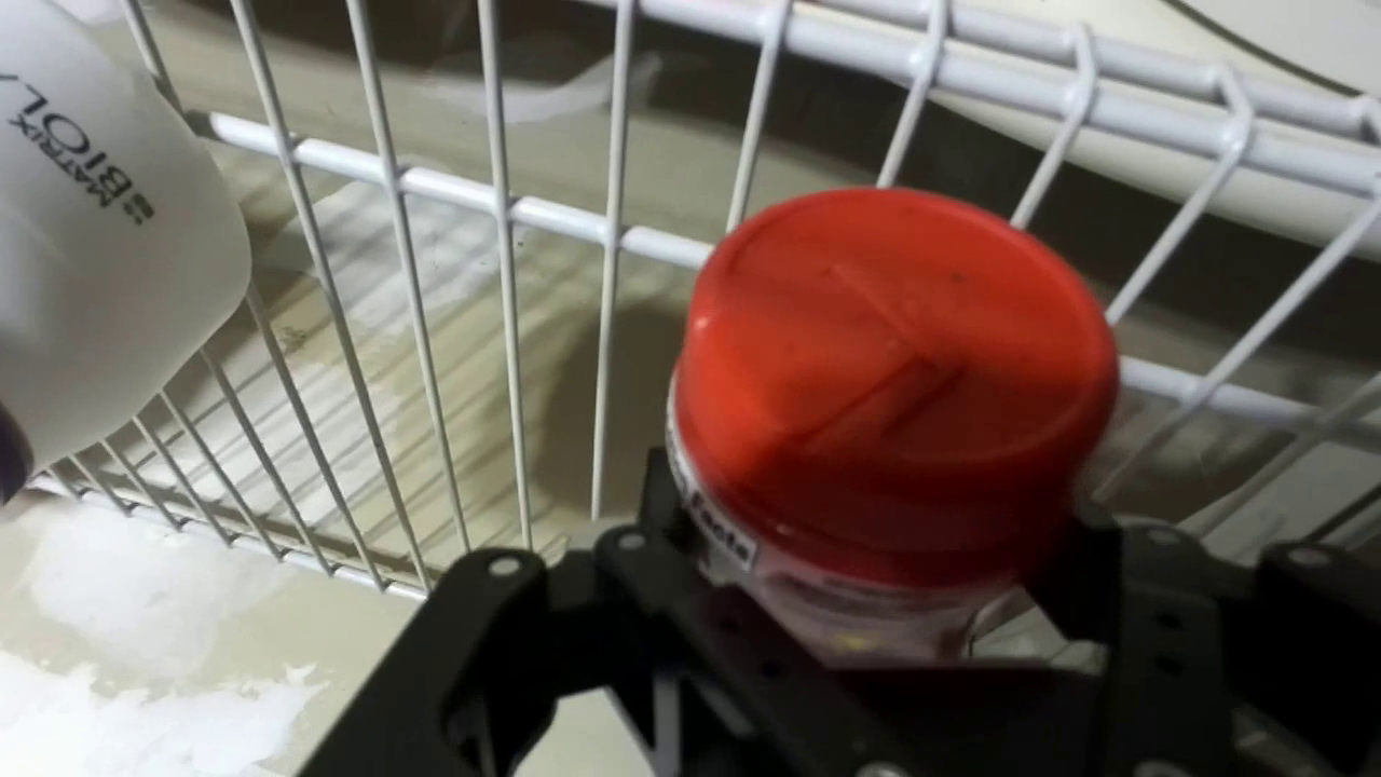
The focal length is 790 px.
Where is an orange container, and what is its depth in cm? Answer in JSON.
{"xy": [896, 356], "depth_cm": 11.4}
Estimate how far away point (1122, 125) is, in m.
0.128
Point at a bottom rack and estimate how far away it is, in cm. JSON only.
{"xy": [562, 220], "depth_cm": 17.0}
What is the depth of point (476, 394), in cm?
47.9
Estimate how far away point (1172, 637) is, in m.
0.092
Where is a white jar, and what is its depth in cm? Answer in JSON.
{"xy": [108, 239], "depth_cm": 15.4}
